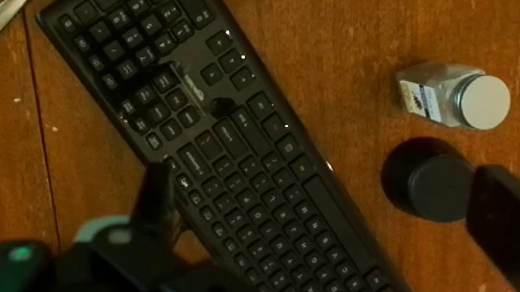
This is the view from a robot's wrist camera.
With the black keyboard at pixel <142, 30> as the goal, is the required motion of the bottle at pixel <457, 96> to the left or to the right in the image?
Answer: left
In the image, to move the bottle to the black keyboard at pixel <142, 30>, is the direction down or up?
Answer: up
